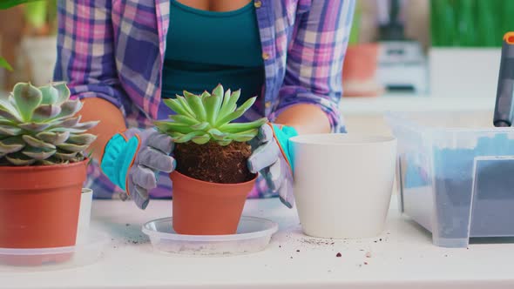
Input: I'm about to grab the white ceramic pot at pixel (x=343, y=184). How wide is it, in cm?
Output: Best guess: 13.3 centimetres.
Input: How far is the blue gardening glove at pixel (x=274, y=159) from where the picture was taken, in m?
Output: Looks like 1.358 metres.
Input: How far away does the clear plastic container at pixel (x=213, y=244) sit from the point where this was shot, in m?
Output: Looks like 1.284 metres.
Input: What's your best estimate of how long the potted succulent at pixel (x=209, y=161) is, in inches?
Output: It measures roughly 7.2 inches.
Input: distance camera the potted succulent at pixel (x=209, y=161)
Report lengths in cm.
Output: Estimated at 129.3 centimetres.
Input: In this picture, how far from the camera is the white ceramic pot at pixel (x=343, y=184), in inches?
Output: About 53.1 inches.
